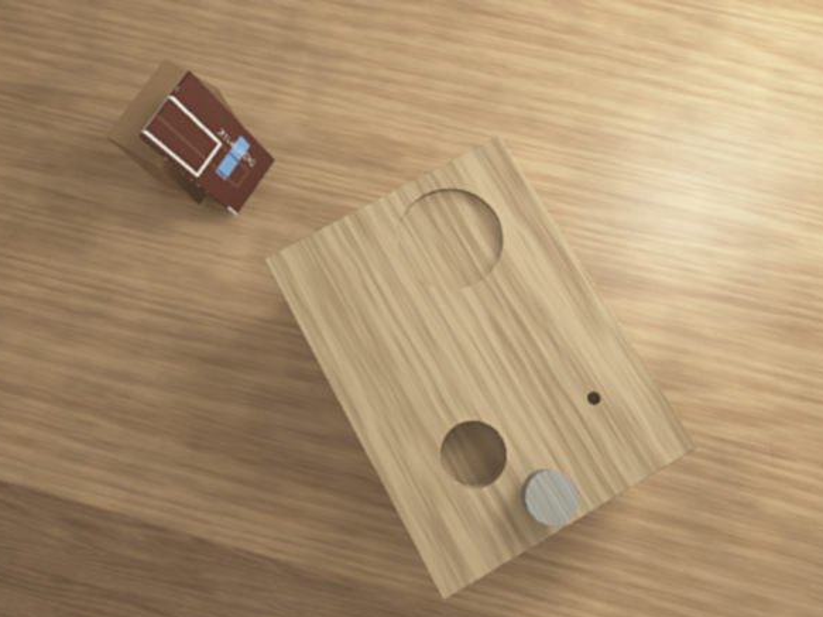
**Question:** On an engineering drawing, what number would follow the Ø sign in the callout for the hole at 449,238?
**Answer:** 2.2 inches

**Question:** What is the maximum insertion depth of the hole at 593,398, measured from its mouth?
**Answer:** 0.3 inches

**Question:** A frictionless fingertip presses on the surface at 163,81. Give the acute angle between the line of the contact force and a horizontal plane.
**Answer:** 90 degrees

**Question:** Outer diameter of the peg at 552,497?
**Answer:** 0.9 inches

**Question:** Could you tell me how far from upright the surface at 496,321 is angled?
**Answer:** 90 degrees

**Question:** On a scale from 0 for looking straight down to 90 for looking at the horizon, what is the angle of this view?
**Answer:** 14 degrees

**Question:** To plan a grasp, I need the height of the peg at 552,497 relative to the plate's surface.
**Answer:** 0.5 inches

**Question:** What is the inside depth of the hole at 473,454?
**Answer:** 0.6 inches

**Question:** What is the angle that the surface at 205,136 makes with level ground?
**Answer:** 65 degrees

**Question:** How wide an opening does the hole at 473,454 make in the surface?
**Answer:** 1.3 inches

